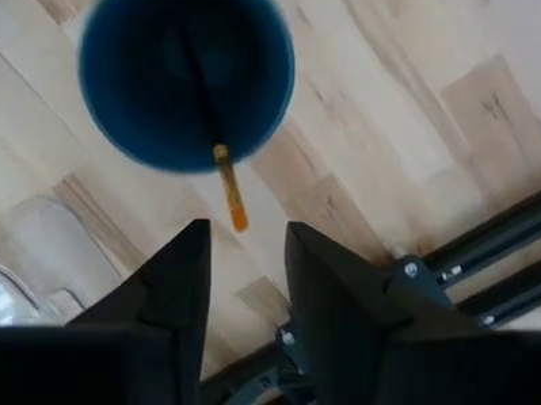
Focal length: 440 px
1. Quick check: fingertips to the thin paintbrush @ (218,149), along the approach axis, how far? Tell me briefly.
8 cm forward.
